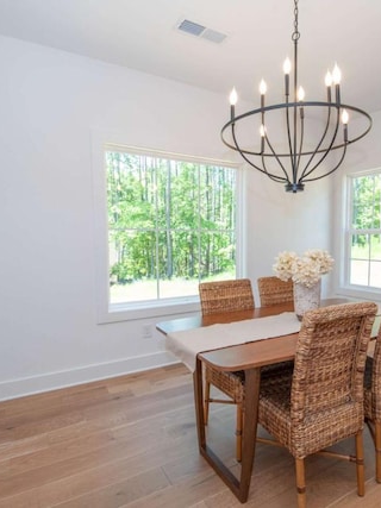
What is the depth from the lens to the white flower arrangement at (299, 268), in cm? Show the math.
Edge pixels: (272, 268), (333, 265)
True size across the view ~ 38.4 cm
Size in pixels = sqrt((333 - 272)**2 + (268 - 265)**2) = 61 px
Focal length ~ 340 px
Depth = focal length * true size / size in pixels = 340 * 38.4 / 61 = 214.0 cm
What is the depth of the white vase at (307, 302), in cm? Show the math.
Edge pixels: (300, 283), (300, 320)
True size across the view ~ 23.9 cm
Size in pixels = 320 - 283 = 37 px
Depth = focal length * true size / size in pixels = 340 * 23.9 / 37 = 219.6 cm
